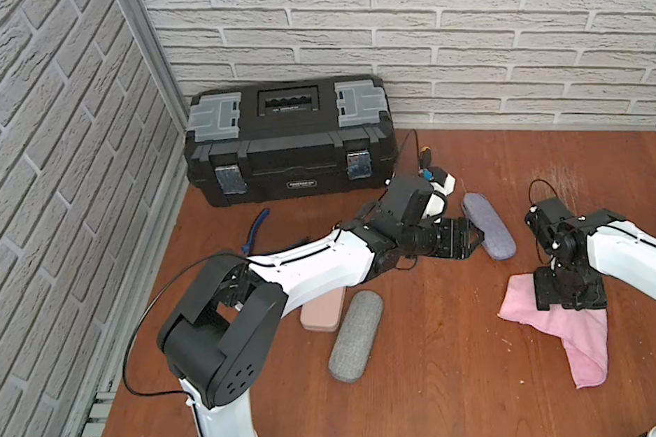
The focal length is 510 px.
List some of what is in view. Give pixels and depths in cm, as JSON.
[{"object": "grey felt eyeglass case", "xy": [357, 332], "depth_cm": 87.2}, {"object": "black plastic toolbox", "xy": [264, 145], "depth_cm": 97.2}]
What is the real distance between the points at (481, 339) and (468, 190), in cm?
33.2
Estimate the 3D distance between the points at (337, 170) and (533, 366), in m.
0.51
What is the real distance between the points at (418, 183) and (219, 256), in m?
0.32
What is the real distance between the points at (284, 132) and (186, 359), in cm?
55.8
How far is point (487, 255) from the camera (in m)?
1.00
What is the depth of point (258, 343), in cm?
47.9
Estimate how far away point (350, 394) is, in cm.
84.2
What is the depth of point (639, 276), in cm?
58.5
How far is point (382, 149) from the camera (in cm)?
99.9
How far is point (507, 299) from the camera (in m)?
0.93
